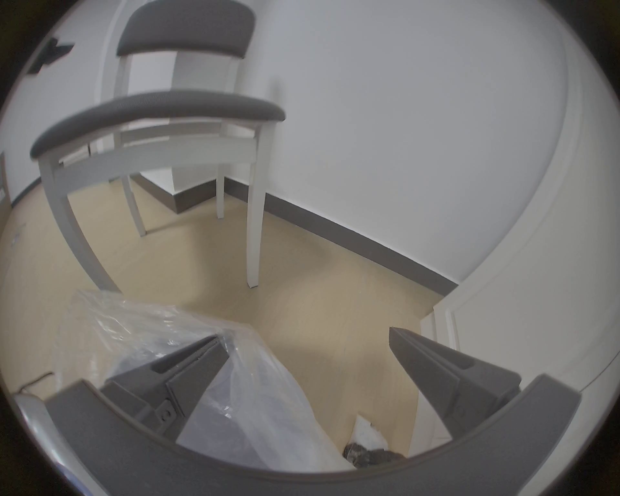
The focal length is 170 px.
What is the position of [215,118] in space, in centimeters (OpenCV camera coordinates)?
(-11.6, -15.9, 15.4)

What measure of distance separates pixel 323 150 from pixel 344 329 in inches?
23.32

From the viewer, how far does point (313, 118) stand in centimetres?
48.5

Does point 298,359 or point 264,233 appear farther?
point 264,233

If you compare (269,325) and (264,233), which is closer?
(269,325)

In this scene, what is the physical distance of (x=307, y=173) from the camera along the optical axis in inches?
24.15

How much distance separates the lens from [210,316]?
1.219 ft

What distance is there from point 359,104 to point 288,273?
59.6cm

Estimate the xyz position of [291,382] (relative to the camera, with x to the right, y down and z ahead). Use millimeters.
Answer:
(-42, 302, 316)

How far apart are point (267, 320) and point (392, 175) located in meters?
0.590

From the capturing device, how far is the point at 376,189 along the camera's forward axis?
548 millimetres

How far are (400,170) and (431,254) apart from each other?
1.176 feet

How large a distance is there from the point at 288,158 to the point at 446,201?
0.605 m

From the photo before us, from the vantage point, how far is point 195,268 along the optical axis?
1.506 feet

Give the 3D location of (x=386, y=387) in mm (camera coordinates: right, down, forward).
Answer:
(203, 367, 340)

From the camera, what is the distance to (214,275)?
0.465m

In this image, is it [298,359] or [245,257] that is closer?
[298,359]

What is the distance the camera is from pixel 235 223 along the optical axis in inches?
26.13

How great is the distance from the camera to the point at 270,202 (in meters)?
0.743

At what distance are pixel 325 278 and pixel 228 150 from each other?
476mm

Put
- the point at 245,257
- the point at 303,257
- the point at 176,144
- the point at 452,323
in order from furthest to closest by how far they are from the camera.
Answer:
1. the point at 303,257
2. the point at 245,257
3. the point at 452,323
4. the point at 176,144

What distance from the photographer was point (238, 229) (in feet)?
2.098

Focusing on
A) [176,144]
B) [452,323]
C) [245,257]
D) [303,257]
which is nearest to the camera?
[176,144]
